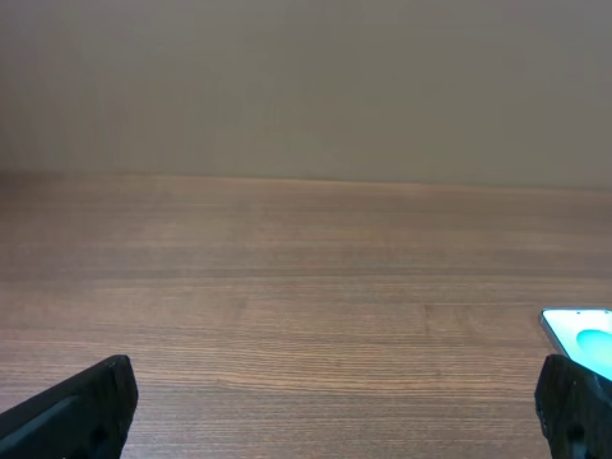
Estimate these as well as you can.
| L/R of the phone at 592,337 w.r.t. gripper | Right |
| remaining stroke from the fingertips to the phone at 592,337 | 8.0 inches |
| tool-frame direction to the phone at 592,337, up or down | Down |
